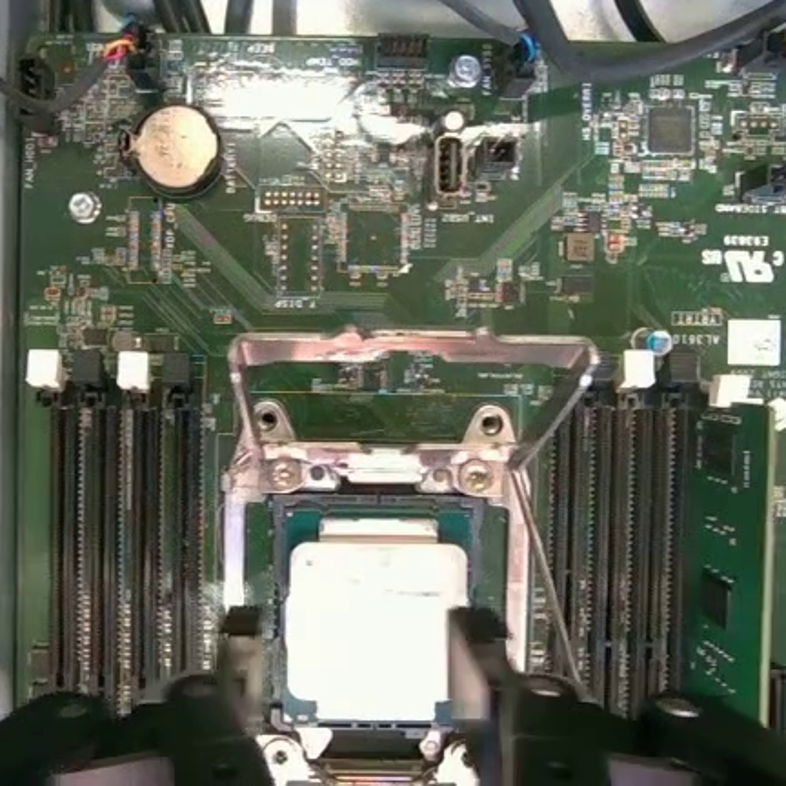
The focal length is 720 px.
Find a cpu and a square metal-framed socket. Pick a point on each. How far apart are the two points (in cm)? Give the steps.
Cpu: at (366, 612), depth ≈ 17.4 cm
Square metal-framed socket: at (286, 461), depth ≈ 17.8 cm
Offset in the image plane ≈ 4.1 cm
Depth offset = 17.8 - 17.4 = 0.4 cm
Total distance = sqrt(offset in the image plane^2 + depth offset^2) = sqrt(4.1^2 + 0.4^2) = 4.1 cm
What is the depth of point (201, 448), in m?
0.180
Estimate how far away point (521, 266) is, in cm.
18.2
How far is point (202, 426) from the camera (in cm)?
18.1
